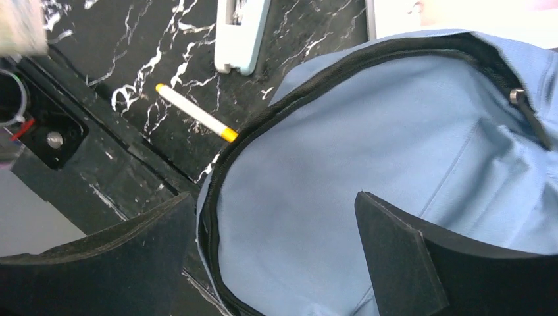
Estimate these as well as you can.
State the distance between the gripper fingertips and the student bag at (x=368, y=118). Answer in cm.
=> 10.7 cm
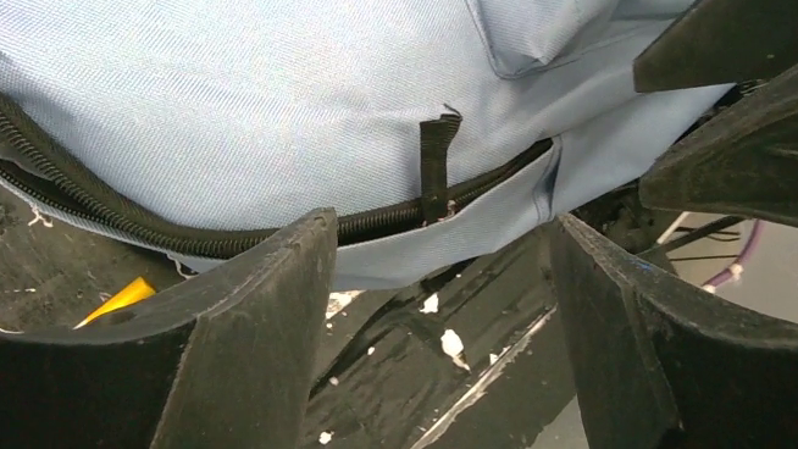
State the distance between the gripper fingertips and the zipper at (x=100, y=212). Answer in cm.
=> 11.3 cm
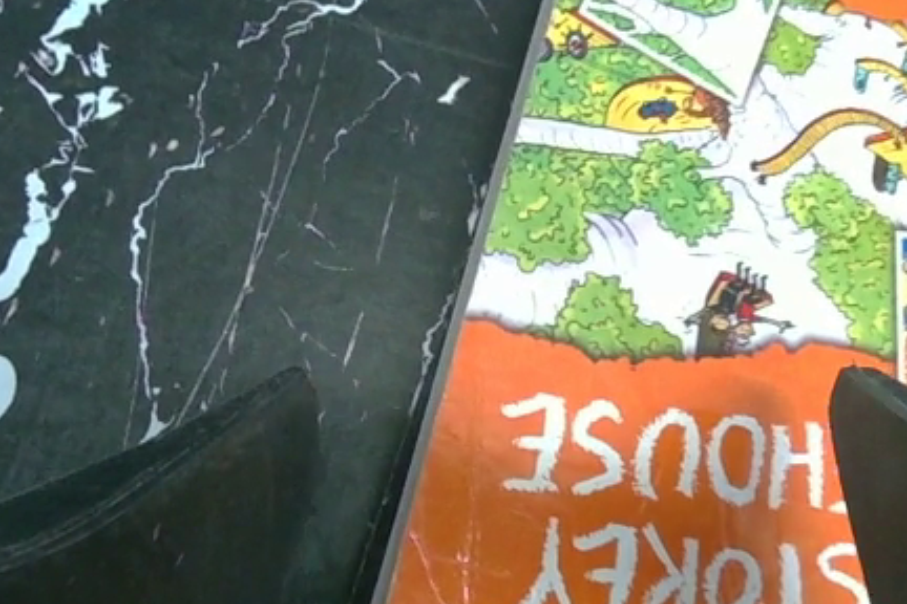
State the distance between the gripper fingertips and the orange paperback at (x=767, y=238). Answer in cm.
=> 5.8 cm
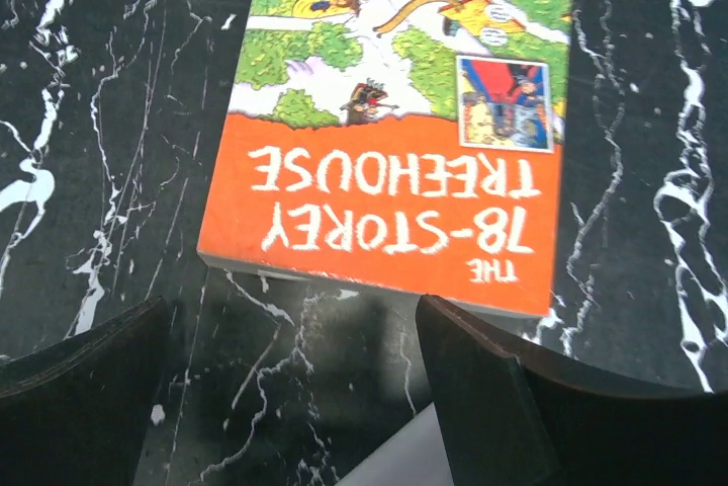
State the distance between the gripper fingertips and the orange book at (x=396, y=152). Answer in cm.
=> 7.0 cm
